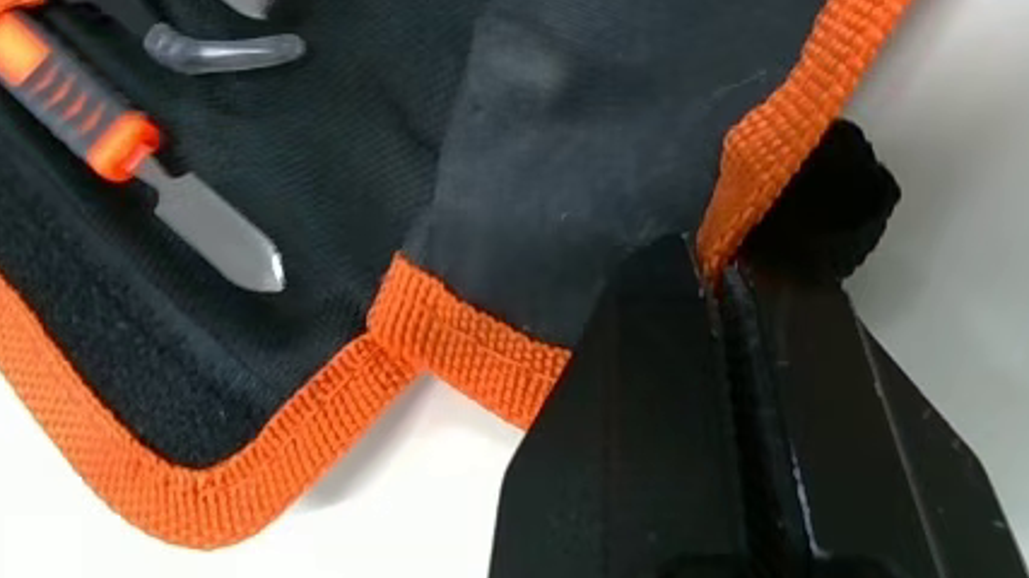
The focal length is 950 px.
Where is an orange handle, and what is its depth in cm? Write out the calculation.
Location: (25, 59)
Endpoints: (43, 122), (89, 70)
Apparent span = sqrt((89 - 43)^2 + (122 - 70)^2) = 69 px
Actual span ≈ 1.1 cm
Depth = focal length * actual span / apparent span = 950 * 1.1 / 69 = 15.1 cm
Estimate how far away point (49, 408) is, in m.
0.137
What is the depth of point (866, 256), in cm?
9.0
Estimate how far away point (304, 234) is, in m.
0.132
